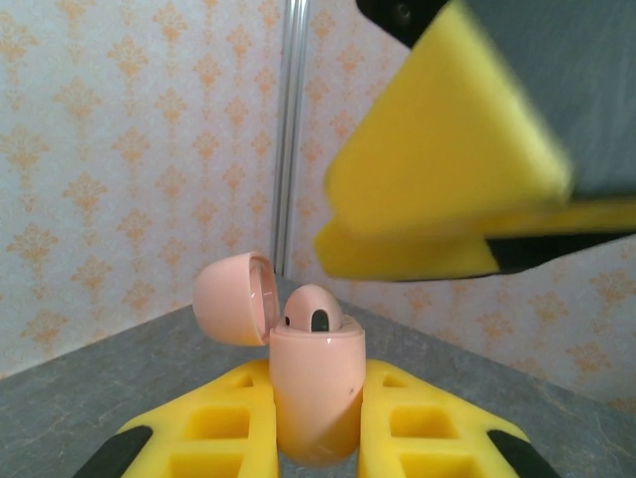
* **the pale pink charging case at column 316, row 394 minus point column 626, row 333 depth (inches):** -20.2
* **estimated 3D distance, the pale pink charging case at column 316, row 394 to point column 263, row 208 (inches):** 32.1
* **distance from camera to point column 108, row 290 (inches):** 24.2
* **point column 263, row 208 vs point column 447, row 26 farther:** point column 263, row 208
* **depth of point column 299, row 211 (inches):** 35.2
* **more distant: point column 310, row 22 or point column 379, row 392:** point column 310, row 22
